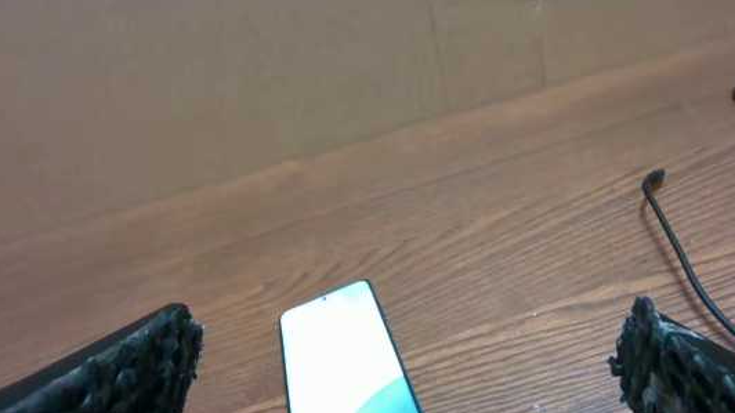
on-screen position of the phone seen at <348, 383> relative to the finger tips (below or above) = below
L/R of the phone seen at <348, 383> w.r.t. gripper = left
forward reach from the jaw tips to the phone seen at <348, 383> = 12.0 cm
